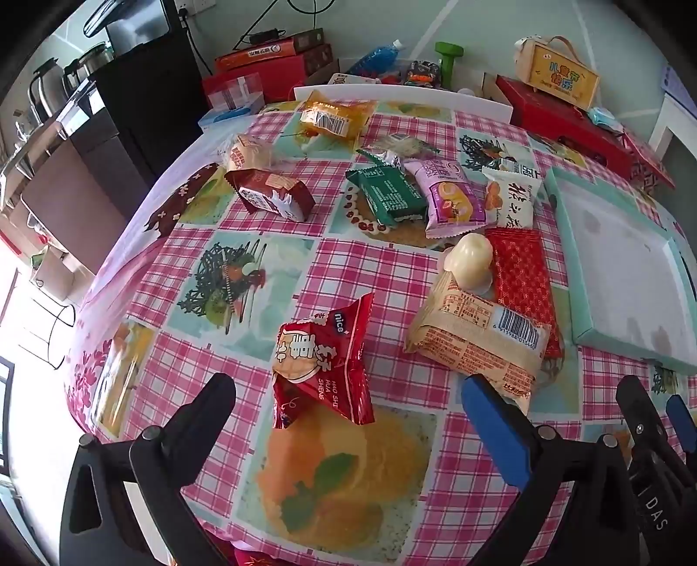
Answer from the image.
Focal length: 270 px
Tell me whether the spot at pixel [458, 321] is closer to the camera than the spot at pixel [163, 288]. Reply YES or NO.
YES
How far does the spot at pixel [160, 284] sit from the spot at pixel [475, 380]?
28.8 centimetres
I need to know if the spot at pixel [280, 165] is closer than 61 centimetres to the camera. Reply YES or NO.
YES
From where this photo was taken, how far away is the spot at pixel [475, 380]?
9.6 centimetres
